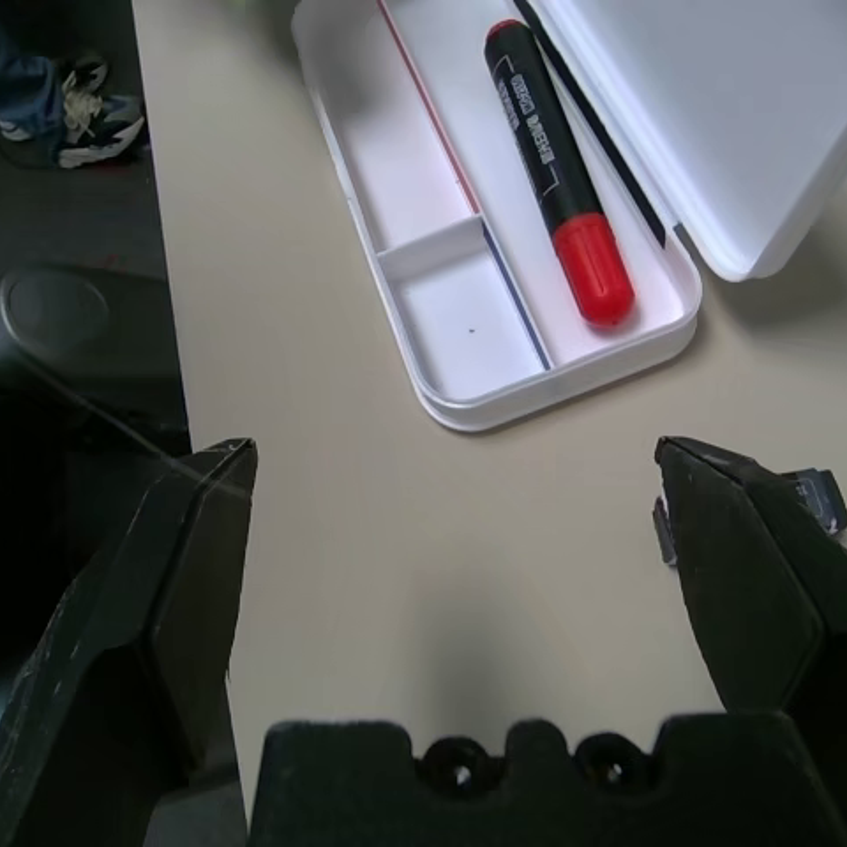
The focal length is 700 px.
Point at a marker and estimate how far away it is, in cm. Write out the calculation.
Location: (577, 224)
Opposite edges: (532, 184), (583, 164)
Apparent size = √((583 − 532)² + (184 − 164)²) = 55 px
Physical size ≈ 1.7 cm
Distance from the camera = focal length × physical size ÷ apparent size = 700 × 1.7 ÷ 55 = 21.6 cm
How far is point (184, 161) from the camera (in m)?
0.27
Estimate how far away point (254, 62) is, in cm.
28.6
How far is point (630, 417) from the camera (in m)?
0.20
